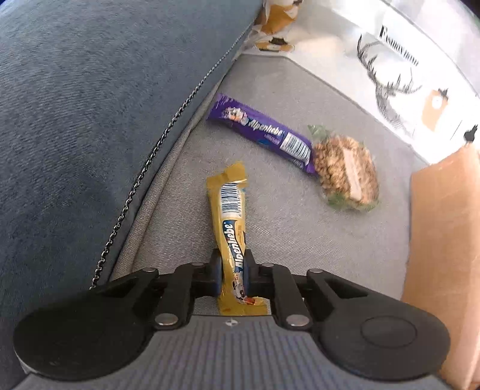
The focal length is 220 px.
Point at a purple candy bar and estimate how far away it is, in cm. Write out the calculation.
Pixel: (254, 125)
Edges: (261, 145), (274, 120)
Span in the image = sqrt((274 - 261)**2 + (145 - 120)**2) = 28 px
Physical span ~ 2.7 cm
Distance from the camera = focal length * physical span / span in the image = 220 * 2.7 / 28 = 21.2 cm
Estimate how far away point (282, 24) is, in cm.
29.2
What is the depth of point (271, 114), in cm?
23.3
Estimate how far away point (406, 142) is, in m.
0.291
